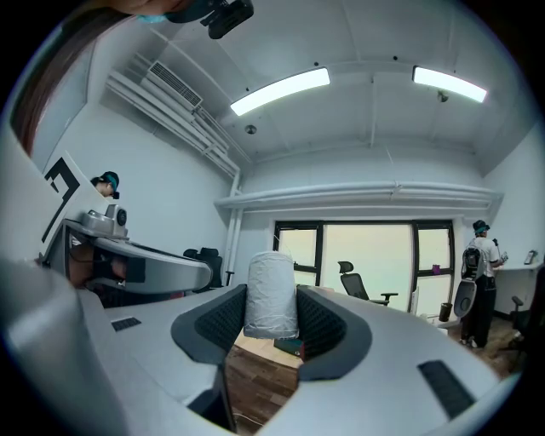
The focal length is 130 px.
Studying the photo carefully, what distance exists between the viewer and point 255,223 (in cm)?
253.1

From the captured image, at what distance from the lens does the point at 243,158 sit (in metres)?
2.705

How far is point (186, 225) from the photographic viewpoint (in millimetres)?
1903

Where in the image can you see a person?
(479,280)

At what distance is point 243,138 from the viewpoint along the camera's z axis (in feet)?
7.461

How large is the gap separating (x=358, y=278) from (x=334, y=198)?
1.273m

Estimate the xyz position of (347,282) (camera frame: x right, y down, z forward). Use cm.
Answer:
(97.4, 83.6, 147.1)

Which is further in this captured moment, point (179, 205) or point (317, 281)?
point (317, 281)

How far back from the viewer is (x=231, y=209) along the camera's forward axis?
9.191 feet

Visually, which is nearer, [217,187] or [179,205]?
[179,205]

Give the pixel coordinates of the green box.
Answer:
(289, 347)

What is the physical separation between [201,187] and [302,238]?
2.138m

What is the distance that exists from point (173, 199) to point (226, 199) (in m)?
0.926

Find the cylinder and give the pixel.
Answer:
(271, 293)

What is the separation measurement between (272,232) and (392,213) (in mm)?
2115

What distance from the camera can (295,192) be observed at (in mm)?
1765

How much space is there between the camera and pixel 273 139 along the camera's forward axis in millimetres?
2259

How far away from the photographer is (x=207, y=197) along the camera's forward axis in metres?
2.261

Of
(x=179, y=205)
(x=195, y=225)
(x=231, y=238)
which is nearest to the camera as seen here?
(x=179, y=205)

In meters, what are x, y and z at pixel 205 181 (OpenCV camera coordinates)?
(-1.308, -0.728, 2.212)
